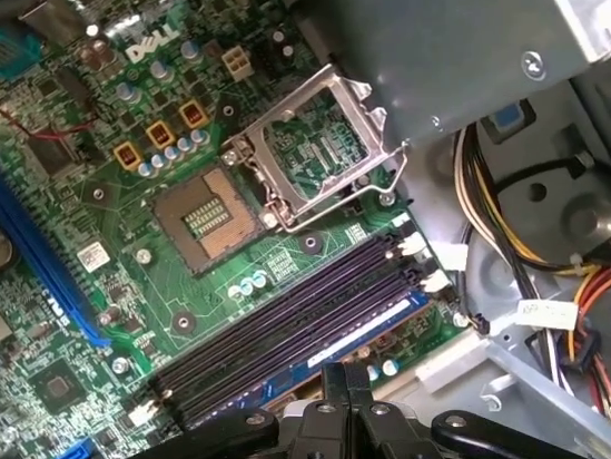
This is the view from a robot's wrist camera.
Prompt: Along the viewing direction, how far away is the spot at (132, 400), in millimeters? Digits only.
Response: 200

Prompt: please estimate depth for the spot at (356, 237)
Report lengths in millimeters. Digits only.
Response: 218

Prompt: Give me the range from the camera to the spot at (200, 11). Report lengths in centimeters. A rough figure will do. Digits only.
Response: 21

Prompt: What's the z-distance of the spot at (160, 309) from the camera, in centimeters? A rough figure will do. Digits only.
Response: 22

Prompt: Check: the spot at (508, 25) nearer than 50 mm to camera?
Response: No

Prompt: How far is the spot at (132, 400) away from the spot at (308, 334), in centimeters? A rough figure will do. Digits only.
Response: 9

